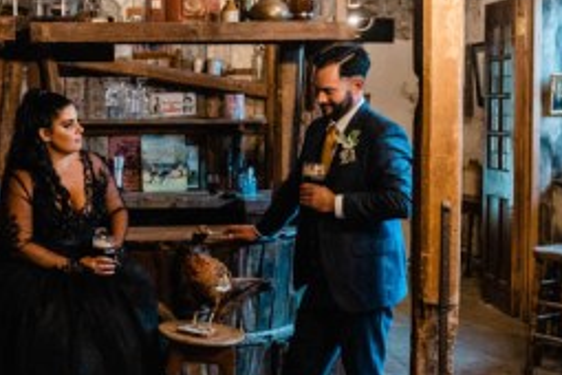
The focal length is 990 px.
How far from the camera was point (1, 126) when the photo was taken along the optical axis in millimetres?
5182

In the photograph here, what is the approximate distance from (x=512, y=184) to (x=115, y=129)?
3.30 meters

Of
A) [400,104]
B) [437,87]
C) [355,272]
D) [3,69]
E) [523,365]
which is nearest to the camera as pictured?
[437,87]

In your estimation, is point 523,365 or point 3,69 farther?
point 523,365

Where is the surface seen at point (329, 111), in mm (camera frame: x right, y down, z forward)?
(206, -327, 4254)

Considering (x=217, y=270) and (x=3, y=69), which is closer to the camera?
(x=217, y=270)

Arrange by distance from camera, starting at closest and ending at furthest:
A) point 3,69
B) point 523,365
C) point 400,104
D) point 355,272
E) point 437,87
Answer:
point 437,87 < point 355,272 < point 3,69 < point 523,365 < point 400,104

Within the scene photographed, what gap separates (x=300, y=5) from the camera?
16.7 ft

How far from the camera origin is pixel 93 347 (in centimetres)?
382

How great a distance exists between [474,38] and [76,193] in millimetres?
6263

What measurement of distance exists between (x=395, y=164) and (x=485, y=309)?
4.50 meters

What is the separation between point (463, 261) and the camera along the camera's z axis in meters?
9.73

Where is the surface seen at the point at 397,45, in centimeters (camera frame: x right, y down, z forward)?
(111, -136, 951)

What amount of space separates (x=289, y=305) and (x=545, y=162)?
3.69m

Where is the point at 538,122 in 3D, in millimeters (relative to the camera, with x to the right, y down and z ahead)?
(2009, -511, 7861)

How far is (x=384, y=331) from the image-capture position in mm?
4127

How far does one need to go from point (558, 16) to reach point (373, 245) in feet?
15.0

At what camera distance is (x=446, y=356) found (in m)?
3.50

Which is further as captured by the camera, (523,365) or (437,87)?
(523,365)

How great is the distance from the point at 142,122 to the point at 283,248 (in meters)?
3.50

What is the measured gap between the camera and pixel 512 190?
26.9 feet

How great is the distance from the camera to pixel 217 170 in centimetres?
843

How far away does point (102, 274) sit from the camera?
12.9 ft
